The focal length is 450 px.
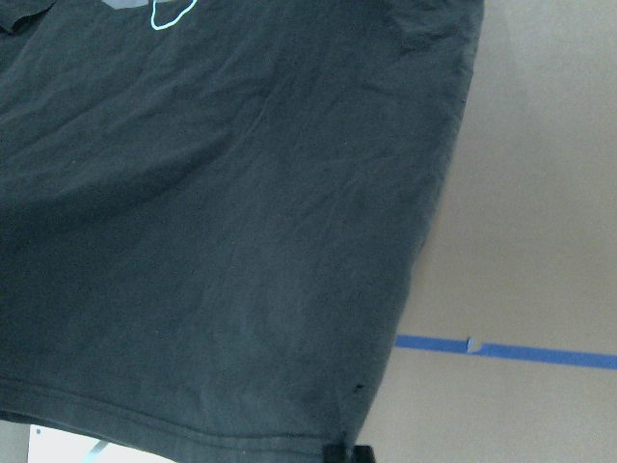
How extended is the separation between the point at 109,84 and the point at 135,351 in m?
0.27

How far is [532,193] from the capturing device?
33.3 centimetres

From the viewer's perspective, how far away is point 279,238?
34.5 cm

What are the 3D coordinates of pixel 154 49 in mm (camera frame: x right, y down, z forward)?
(-155, -180, 445)

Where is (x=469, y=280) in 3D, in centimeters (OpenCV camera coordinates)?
(12.1, 3.8, 33.8)

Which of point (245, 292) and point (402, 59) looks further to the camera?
point (402, 59)

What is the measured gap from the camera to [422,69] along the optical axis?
0.36 metres

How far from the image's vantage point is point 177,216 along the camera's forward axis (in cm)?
38.8

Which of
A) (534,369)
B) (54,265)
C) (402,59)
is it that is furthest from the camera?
(54,265)

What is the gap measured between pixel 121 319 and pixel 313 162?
202mm

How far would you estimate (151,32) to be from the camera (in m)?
0.45

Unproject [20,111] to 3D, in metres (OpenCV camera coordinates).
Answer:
(-0.306, -0.126, 0.470)

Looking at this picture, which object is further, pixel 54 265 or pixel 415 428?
pixel 54 265

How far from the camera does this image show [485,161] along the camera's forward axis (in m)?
0.34

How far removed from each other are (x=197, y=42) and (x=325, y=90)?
5.68 inches

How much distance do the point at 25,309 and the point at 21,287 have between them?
0.02 m

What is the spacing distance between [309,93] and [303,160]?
6.5 centimetres

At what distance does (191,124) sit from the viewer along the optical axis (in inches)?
15.87

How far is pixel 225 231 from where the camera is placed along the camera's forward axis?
0.37 m

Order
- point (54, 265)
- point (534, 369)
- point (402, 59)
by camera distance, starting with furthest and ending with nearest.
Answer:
1. point (54, 265)
2. point (402, 59)
3. point (534, 369)

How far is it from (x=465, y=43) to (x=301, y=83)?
0.450 feet

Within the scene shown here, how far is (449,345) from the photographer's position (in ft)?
1.11

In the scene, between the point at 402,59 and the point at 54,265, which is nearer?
the point at 402,59
